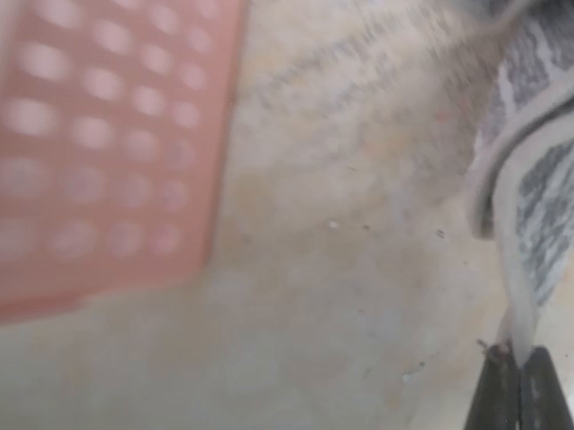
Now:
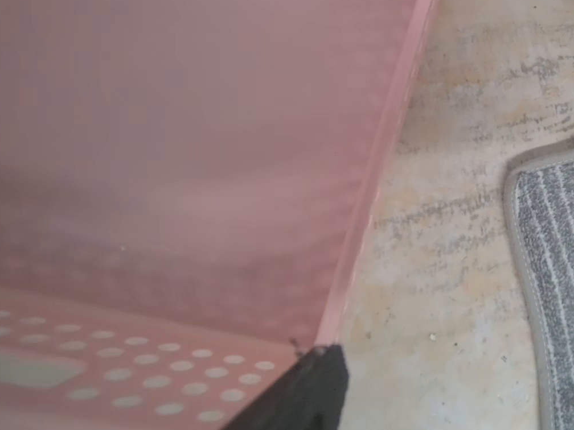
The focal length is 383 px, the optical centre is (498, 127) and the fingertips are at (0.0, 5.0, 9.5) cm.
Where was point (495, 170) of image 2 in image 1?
out of view
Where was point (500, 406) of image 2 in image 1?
[446, 301]
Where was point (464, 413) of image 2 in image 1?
[395, 319]
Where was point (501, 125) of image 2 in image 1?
out of view
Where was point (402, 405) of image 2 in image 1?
[305, 323]
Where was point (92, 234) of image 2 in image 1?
out of view
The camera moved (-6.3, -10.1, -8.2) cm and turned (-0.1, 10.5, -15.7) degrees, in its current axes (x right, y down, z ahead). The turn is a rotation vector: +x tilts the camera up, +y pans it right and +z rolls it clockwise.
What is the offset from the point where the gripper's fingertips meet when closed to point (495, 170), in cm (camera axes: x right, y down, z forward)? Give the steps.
Match in image 1: out of view, so can't triangulate
Estimated depth ≈ 24.6 cm
Right of the camera ≈ -0.2 cm
Down from the camera ≈ 2.6 cm
Offset = (right, down, depth) - fingertips = (-0.2, 2.6, 24.6) - (0.0, 5.0, 9.5) = (-0.2, -2.4, 15.1) cm
Between the fingers? no
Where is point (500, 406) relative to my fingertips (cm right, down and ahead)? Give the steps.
Match in image 1: (446, 301)
Lens distortion: small
Corrected for the turn = (446, 301) rotated by (0.1, -10.5, 15.7) degrees = (324, 278)
Disparity in x = 324 - 500 = -176 px
Pixels from centre = 324 - 498 = -174 px
Depth = (focal length · move right - pixels from centre · move ahead) / disparity = (383 · (-6.3) - (-174) · (-8.2)) / (-176) = (-2412.9 - 1426.8) / (-176) = -3839.7 / (-176) = 21.8 cm
Right of the camera ≈ 0.1 cm
Down from the camera ≈ 14.9 cm
Offset = (right, down, depth) - fingertips = (0.1, 14.9, 21.8) - (0.0, 5.0, 9.5) = (0.1, 9.9, 12.3) cm
Between the fingers? no
